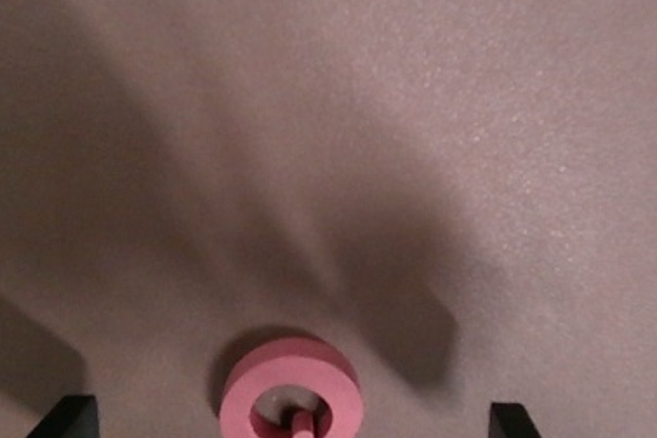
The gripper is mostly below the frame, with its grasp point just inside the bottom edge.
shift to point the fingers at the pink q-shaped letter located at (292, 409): left by 0.0 cm and up by 1.0 cm
